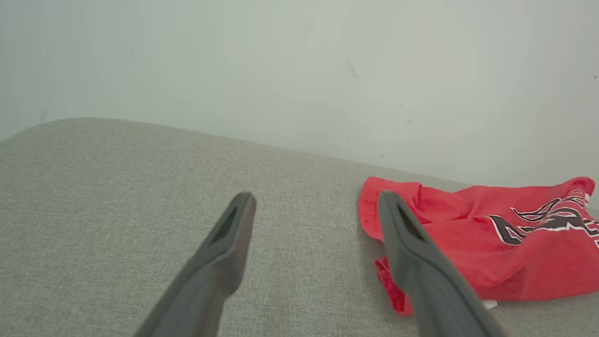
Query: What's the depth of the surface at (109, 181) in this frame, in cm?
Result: Approximately 28.0 centimetres
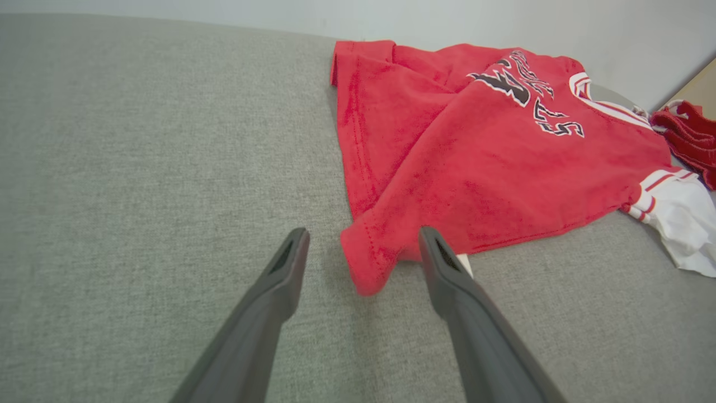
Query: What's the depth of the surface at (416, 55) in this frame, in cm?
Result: Approximately 26.1 centimetres
